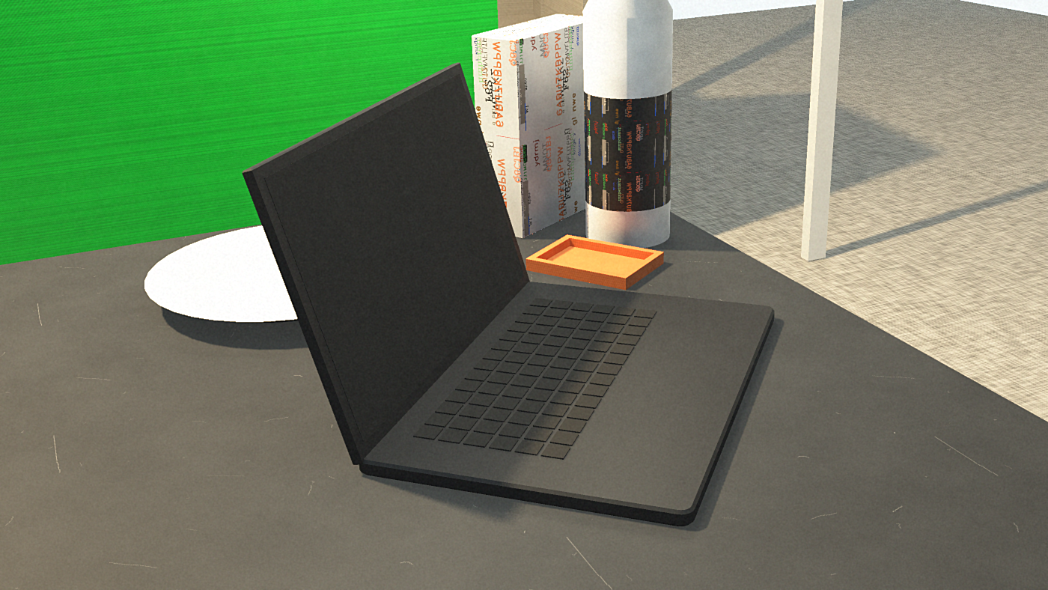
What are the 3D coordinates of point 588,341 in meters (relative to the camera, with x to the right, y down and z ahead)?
(0.052, 0.038, 0.974)

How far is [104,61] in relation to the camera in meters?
1.530

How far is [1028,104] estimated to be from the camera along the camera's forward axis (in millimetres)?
4378

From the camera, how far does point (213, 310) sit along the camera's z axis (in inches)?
42.42

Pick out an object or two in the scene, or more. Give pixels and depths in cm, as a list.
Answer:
- tray [595,261]: 117.3 cm

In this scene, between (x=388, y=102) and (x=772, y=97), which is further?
(x=772, y=97)

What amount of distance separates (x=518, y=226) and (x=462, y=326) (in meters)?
0.298

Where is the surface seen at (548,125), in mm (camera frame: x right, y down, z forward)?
(25, -178, 1245)

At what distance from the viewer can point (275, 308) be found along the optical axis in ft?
3.563

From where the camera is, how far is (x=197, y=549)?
0.738 metres

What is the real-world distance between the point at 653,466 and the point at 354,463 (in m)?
0.203

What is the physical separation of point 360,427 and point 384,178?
19.7cm

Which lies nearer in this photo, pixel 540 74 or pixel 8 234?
pixel 540 74

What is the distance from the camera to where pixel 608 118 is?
116.6 cm

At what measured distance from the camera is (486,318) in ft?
3.323

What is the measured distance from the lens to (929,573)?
691 mm

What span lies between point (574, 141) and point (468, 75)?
0.488 metres
